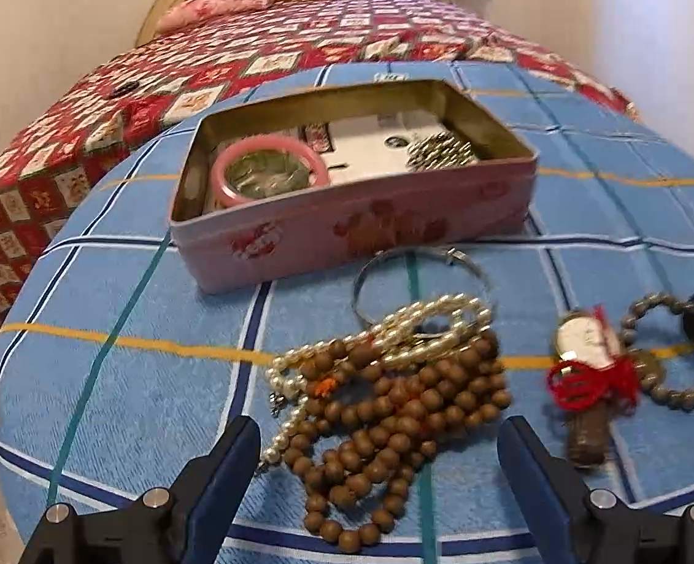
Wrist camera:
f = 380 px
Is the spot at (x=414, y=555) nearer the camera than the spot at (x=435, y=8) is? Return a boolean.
True
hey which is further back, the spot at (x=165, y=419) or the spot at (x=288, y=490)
The spot at (x=165, y=419)
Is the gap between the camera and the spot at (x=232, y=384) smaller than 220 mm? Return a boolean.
True
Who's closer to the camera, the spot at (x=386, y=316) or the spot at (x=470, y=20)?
The spot at (x=386, y=316)
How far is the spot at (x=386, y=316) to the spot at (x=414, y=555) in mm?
97 mm
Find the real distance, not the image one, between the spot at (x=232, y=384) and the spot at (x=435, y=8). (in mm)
1452 mm
